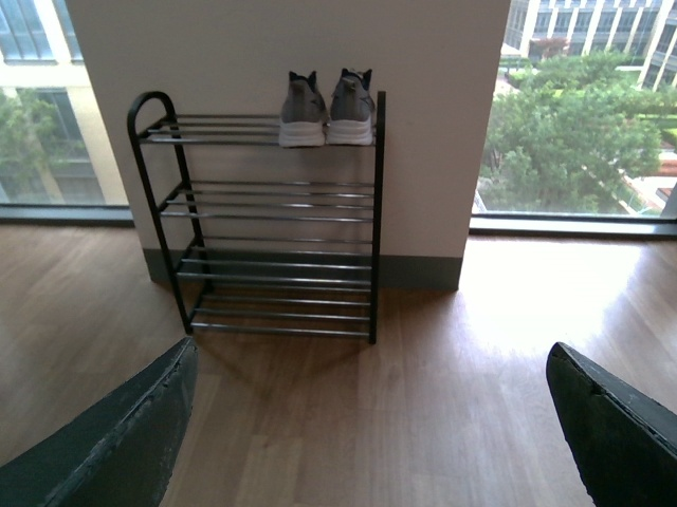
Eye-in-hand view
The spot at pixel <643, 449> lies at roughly 0.072m from the camera.
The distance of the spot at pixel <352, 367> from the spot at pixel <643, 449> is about 0.941m.
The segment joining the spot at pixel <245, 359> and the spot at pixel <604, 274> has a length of 1.132m.
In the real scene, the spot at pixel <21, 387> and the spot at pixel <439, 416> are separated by 0.921m, point to point.
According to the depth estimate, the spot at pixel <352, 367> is 0.986m from the camera.
